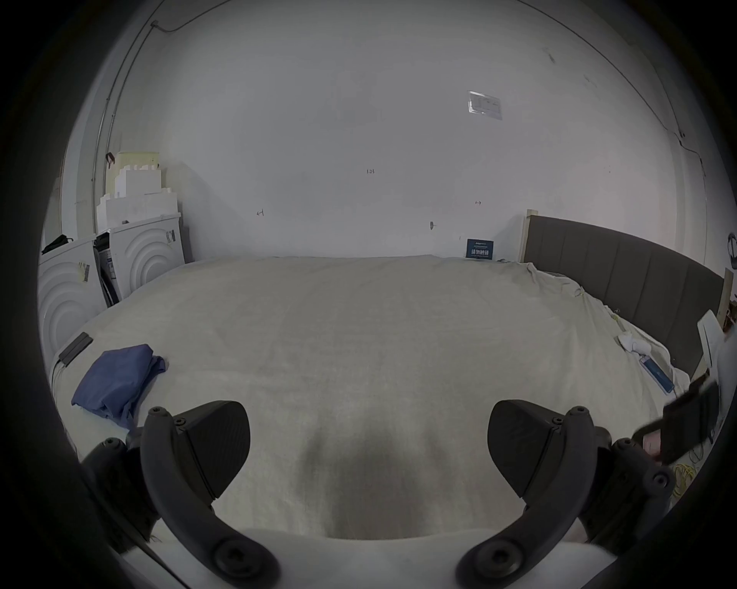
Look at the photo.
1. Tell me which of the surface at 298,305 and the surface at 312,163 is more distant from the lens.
The surface at 312,163
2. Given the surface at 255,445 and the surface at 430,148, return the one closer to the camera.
The surface at 255,445
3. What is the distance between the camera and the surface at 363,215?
111.2 cm
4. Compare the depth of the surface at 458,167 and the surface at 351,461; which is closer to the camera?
The surface at 351,461
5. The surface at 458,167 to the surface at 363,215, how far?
59.3 cm
